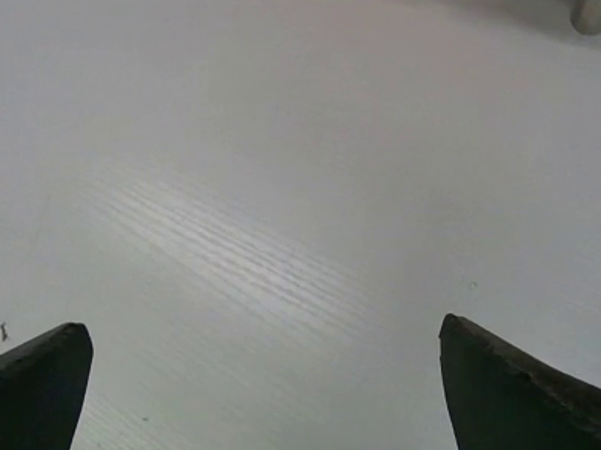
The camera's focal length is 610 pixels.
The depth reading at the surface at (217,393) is 34 cm.
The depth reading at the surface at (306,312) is 35 cm.
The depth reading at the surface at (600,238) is 33 cm.
